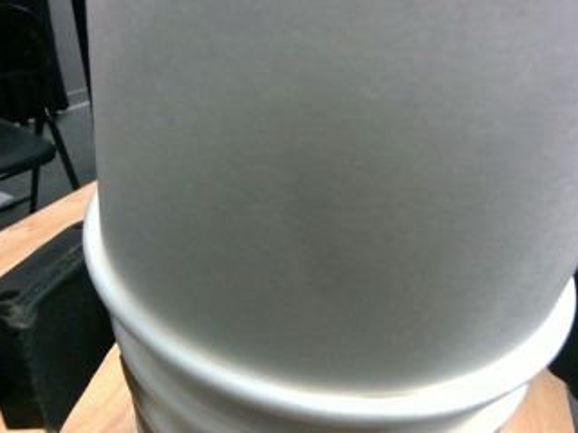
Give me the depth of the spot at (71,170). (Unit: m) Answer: The spot at (71,170) sits about 1.148 m away.
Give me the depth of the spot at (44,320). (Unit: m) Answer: The spot at (44,320) sits about 0.064 m away.
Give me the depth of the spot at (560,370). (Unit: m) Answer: The spot at (560,370) sits about 0.080 m away.
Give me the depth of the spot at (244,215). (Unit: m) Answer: The spot at (244,215) sits about 0.042 m away.
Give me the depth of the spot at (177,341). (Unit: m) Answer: The spot at (177,341) sits about 0.053 m away.
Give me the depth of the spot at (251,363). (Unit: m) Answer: The spot at (251,363) sits about 0.050 m away.
